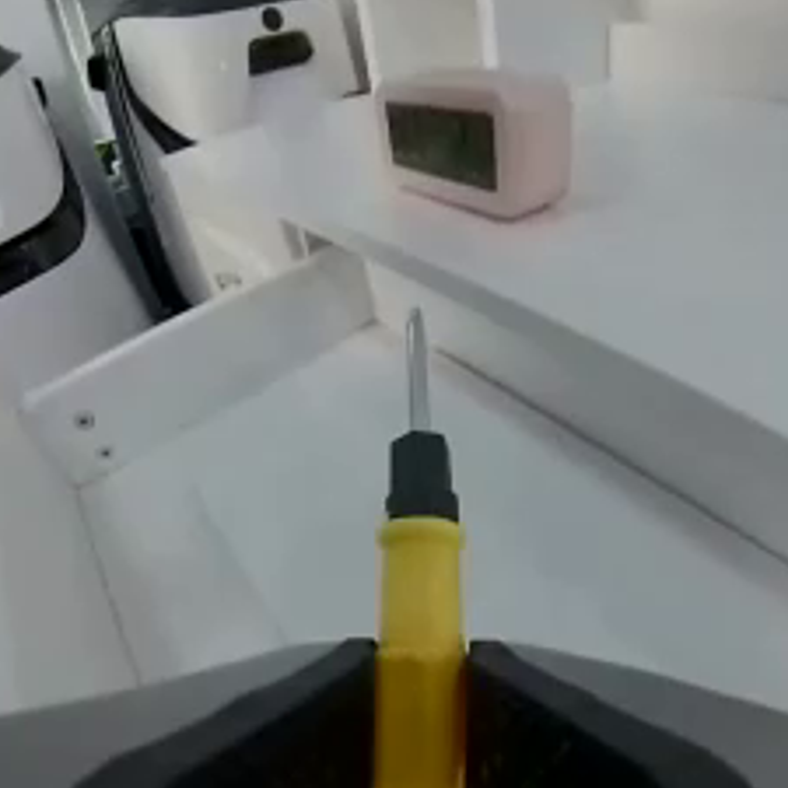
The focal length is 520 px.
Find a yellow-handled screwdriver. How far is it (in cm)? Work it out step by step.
Position in the image: (418, 705)
Endpoints: (376, 658), (464, 658)
Span in pixels = 464 − 376 = 88 px
True span ≈ 1.8 cm
Depth = focal length × true span / span in pixels = 520 × 1.8 / 88 = 10.6 cm
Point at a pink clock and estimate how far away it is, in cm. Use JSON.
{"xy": [478, 138], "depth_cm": 27.3}
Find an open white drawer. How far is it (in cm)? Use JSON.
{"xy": [141, 450], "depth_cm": 36.4}
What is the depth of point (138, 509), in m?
0.324
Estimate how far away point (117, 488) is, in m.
0.342
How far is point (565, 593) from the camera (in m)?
0.240
